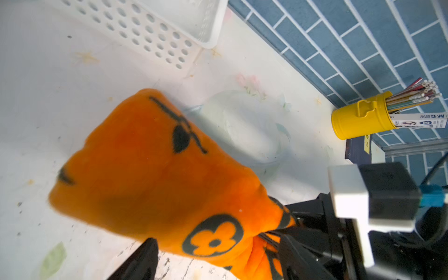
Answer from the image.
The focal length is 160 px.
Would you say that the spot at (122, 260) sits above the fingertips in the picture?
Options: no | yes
no
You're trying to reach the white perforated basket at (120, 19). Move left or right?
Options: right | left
left
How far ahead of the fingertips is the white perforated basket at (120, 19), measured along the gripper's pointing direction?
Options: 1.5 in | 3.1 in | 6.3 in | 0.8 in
6.3 in
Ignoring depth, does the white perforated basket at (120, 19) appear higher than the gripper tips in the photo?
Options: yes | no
yes
